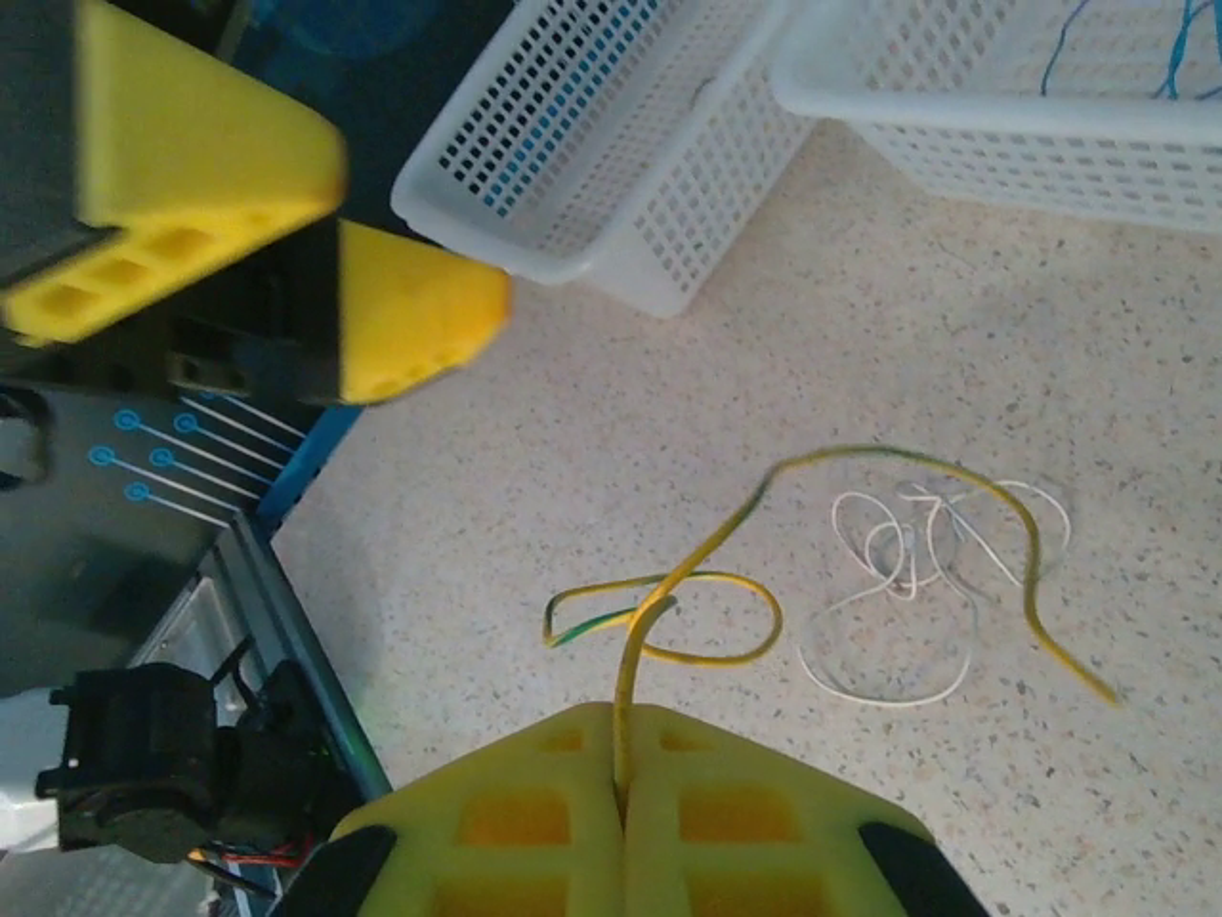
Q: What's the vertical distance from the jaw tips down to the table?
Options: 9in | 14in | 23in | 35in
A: 9in
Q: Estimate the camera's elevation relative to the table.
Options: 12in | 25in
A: 12in
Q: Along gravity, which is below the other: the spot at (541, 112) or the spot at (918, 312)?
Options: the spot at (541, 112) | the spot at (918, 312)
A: the spot at (918, 312)
